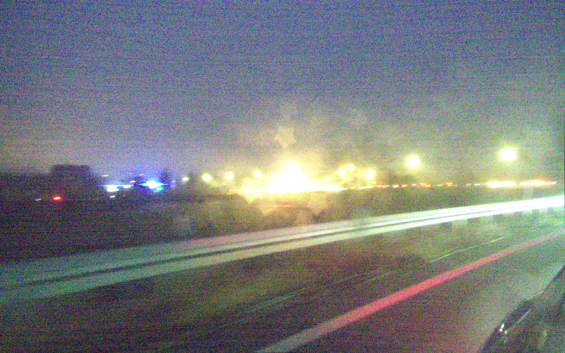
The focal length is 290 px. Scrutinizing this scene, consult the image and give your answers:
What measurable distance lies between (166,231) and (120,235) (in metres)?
5.47

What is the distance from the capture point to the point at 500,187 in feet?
256

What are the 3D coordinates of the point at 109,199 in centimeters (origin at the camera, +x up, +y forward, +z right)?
(-617, 7059, -4083)

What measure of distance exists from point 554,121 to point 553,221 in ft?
120

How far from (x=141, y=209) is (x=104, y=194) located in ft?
61.5

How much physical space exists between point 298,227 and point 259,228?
5232 millimetres

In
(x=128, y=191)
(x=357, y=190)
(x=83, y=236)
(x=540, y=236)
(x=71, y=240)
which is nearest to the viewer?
(x=540, y=236)

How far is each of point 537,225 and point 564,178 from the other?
116ft

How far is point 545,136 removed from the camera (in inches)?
1364

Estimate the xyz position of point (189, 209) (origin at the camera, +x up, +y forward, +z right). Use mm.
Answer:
(-8095, 67913, -20855)

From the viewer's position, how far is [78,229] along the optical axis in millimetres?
40244

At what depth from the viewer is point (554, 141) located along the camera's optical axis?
120 ft

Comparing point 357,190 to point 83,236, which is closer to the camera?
point 83,236

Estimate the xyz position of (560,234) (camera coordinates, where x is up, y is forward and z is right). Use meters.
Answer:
(-1.48, 7.38, 7.11)

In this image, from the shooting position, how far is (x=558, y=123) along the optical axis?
1315 inches

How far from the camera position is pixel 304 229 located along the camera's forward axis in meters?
39.7

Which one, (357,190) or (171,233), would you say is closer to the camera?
(171,233)

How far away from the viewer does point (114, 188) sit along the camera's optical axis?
234 ft

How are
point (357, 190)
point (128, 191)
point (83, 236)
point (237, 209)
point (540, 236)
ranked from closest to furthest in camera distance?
point (540, 236) < point (83, 236) < point (237, 209) < point (128, 191) < point (357, 190)

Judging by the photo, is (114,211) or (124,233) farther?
(114,211)

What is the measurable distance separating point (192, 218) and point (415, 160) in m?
44.0

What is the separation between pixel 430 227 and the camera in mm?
9356

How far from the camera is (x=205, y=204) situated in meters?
76.9
